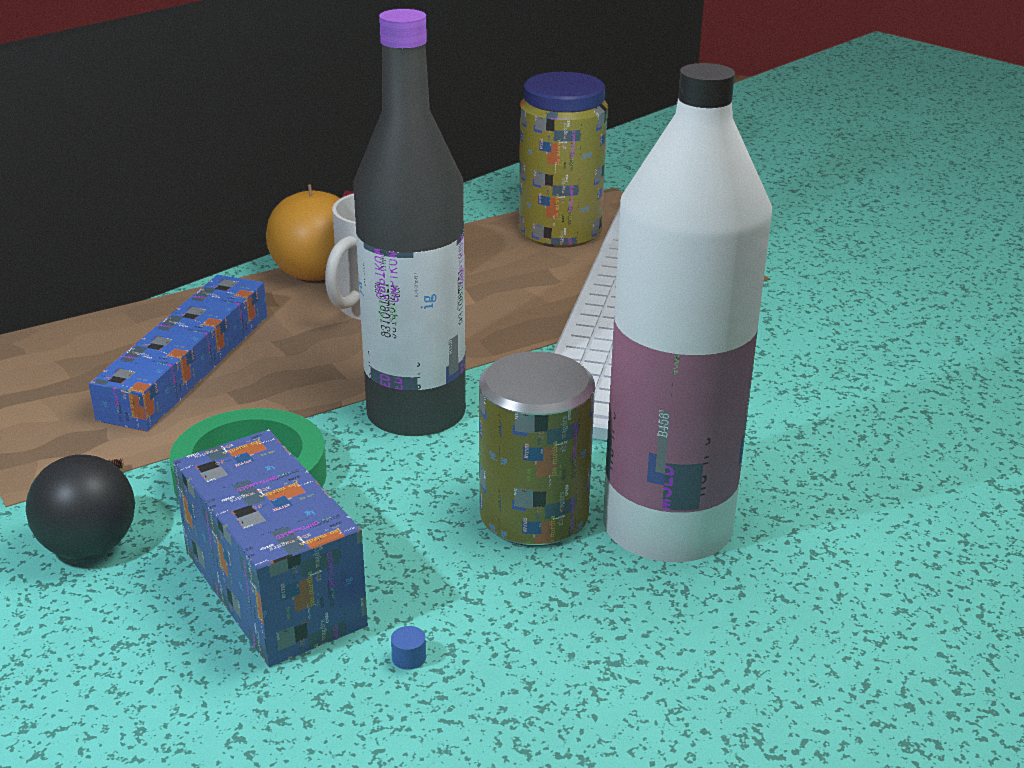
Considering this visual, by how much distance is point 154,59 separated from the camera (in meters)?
1.43

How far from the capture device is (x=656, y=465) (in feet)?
2.68

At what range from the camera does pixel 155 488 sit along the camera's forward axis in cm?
91.6

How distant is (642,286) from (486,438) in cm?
15.0

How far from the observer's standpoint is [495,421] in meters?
0.82

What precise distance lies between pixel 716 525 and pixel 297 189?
0.95 m

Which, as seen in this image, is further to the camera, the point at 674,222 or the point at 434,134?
the point at 434,134

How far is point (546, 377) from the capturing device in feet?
2.74

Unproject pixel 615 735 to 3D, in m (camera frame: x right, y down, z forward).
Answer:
(0.057, 0.193, 0.723)

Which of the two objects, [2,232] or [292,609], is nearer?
[292,609]

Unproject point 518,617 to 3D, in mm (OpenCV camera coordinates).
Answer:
(4, 143, 805)

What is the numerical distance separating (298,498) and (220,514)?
0.152 ft

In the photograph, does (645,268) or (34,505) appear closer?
(645,268)

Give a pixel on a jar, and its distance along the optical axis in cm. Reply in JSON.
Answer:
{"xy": [562, 158], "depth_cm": 120.1}

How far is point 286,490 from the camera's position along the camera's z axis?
2.589 ft

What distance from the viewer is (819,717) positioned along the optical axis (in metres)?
0.74

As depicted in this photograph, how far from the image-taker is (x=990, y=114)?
1.59 metres

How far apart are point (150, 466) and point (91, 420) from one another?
0.08 metres
